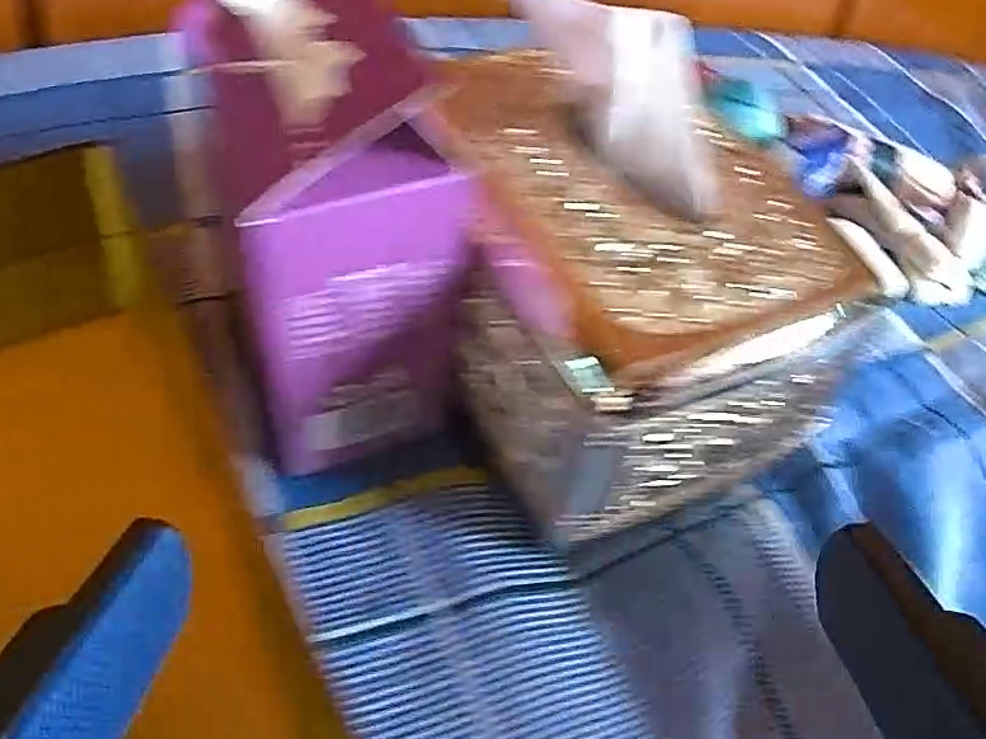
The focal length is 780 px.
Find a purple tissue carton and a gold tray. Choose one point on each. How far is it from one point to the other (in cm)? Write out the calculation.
Purple tissue carton: at (342, 207), depth ≈ 19.0 cm
Gold tray: at (38, 373), depth ≈ 27.0 cm
Gap in the image plane ≈ 15.3 cm
Depth gap = 27.0 - 19.0 = 8.0 cm
Total distance = sqrt(gap in the image plane^2 + depth gap^2) = sqrt(15.3^2 + 8.0^2) = 17.3 cm
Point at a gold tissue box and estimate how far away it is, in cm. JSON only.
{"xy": [646, 356], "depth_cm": 19.9}
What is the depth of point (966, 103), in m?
0.70
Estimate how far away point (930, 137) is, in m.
0.60
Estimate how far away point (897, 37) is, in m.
0.81
